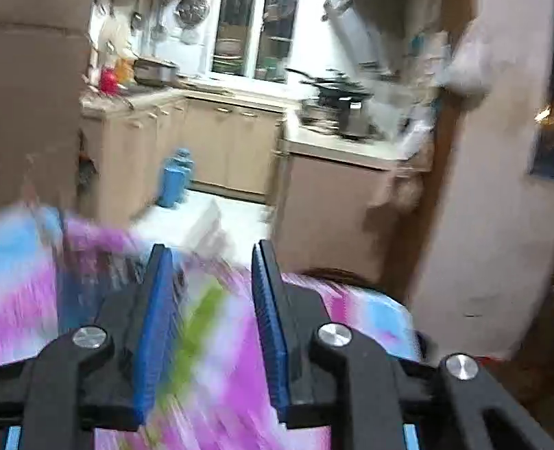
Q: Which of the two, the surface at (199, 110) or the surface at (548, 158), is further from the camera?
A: The surface at (199, 110).
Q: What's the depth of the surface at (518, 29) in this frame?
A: 1.25 m.
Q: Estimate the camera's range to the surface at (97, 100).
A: 1.83 m.
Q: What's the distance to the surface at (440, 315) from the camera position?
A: 1.67 m.
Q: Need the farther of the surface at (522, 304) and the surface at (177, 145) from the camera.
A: The surface at (177, 145).
